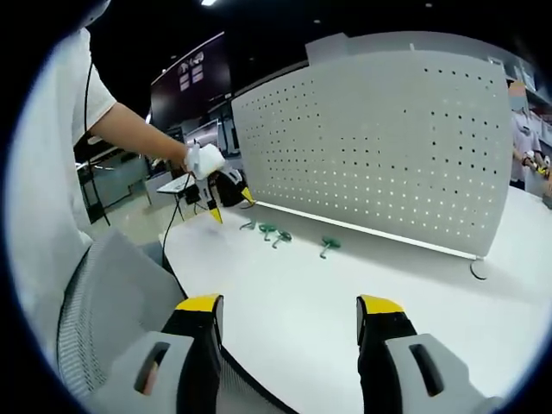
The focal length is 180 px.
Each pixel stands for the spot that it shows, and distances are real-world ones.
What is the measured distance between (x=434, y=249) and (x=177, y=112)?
1.12m

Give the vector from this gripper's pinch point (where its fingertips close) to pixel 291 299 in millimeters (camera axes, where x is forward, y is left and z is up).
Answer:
(129, 3, -78)

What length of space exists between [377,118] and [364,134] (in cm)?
4.2

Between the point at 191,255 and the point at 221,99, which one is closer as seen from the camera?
the point at 191,255

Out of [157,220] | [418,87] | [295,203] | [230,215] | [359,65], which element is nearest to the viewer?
[418,87]

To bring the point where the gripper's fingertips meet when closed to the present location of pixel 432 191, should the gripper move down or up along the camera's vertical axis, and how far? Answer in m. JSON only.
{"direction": "up", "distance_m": 0.092}

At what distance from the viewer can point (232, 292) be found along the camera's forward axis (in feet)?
0.93

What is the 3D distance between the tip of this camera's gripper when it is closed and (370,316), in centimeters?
6.0

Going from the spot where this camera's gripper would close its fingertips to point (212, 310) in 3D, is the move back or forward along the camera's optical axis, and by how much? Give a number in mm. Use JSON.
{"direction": "back", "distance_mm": 43}

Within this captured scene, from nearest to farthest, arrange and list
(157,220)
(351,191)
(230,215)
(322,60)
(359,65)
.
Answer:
1. (359,65)
2. (351,191)
3. (230,215)
4. (322,60)
5. (157,220)

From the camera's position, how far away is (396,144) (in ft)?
0.86

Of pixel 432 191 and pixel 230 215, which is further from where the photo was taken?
pixel 230 215

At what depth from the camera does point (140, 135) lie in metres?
0.30

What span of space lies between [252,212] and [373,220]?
0.37 meters

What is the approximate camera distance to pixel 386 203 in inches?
12.70

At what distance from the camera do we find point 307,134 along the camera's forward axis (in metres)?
0.38

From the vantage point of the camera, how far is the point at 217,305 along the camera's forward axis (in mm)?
90

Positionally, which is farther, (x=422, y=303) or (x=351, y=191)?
(x=351, y=191)

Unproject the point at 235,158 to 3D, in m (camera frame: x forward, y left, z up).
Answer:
(2.788, 0.834, 0.877)

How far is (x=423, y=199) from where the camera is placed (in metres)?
0.26

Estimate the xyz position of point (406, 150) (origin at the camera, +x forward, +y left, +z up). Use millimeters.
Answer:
(253, -207, 107)

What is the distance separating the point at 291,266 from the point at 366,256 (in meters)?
0.14

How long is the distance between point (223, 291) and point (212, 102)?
72.7 centimetres

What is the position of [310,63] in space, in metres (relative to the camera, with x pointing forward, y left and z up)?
(2.235, -0.384, 2.440)

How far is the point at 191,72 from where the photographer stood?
57.8 centimetres

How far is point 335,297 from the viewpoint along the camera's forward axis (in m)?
0.25

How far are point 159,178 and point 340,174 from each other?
14.446 ft
